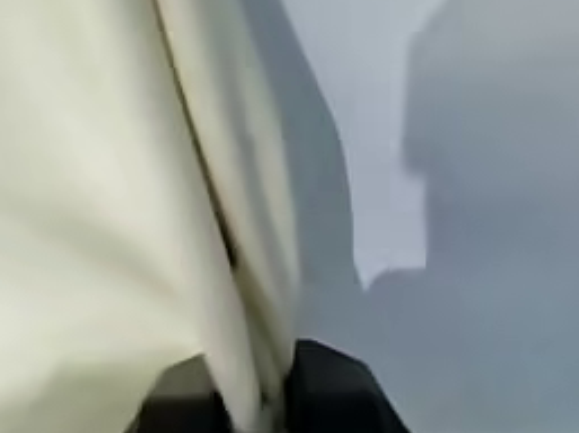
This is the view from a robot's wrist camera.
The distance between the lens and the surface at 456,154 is 10.8 cm.
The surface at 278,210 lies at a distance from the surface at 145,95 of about 2.2 cm.
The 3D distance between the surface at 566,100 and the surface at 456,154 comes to 1.8 cm.
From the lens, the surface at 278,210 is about 9.1 cm away.
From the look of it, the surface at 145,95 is 9.3 cm from the camera.
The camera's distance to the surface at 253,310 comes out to 8.2 cm.
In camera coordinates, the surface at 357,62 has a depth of 11.0 cm.
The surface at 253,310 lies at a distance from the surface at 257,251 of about 0.8 cm.
